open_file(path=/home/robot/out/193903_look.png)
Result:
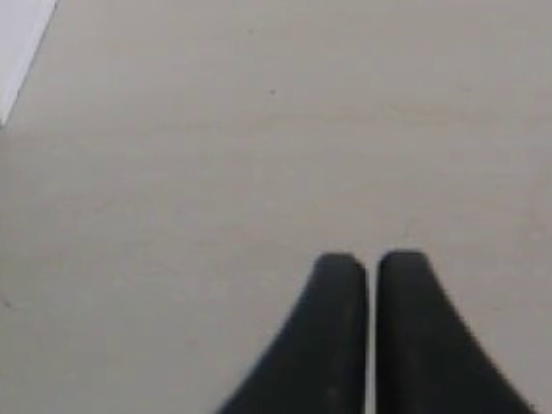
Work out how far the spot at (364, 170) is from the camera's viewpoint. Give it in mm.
448 millimetres

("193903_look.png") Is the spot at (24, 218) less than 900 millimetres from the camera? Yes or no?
Yes

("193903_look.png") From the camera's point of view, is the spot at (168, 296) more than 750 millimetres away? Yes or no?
No

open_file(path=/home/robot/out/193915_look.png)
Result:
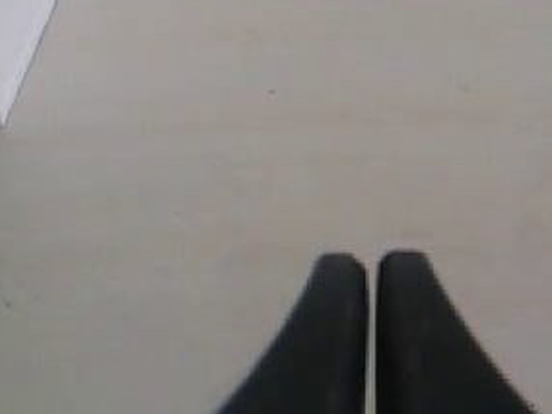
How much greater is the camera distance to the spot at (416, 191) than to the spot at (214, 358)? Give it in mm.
64 millimetres

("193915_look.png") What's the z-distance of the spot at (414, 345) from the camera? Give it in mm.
94 millimetres

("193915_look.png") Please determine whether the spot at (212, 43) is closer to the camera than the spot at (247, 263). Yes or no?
No

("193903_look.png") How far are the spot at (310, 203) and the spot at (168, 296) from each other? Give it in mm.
77 millimetres

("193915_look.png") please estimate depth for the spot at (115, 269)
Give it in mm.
410 millimetres

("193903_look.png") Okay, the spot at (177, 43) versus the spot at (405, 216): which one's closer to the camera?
The spot at (405, 216)

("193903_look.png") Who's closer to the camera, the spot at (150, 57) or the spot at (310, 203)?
The spot at (310, 203)

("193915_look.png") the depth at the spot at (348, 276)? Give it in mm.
111 millimetres

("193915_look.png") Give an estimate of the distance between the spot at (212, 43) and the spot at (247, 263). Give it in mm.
185 millimetres

